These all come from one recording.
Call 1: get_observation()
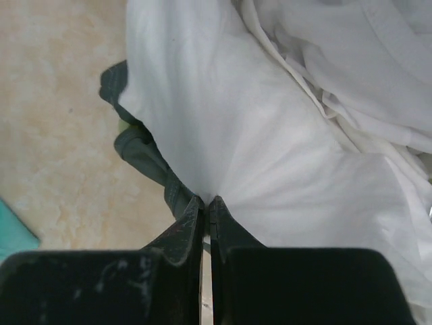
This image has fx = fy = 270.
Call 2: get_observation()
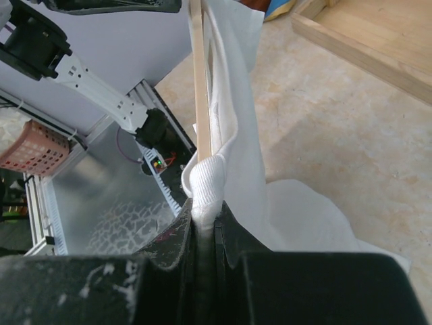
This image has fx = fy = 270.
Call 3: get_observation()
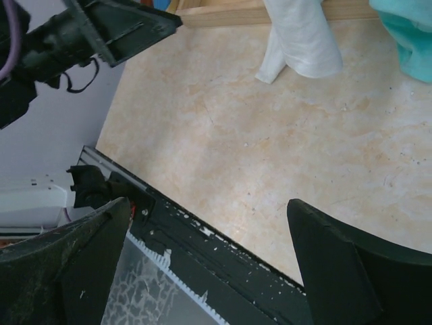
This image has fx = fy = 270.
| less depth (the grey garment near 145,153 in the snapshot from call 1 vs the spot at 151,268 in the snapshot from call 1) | spot at 151,268 in the snapshot from call 1 |
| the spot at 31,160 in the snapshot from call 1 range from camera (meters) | 0.33 |
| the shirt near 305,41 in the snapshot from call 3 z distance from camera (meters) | 0.22 |
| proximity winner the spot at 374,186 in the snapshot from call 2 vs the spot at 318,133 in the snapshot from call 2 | spot at 374,186 in the snapshot from call 2 |
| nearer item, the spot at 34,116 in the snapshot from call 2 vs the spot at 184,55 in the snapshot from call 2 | spot at 34,116 in the snapshot from call 2 |
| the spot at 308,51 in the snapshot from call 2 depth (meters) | 0.64 |
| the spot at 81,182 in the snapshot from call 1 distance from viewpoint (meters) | 0.33 |
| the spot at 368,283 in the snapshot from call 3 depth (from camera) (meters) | 0.07 |
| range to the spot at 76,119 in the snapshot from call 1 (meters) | 0.32 |
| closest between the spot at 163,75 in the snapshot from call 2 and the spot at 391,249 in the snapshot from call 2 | spot at 391,249 in the snapshot from call 2 |
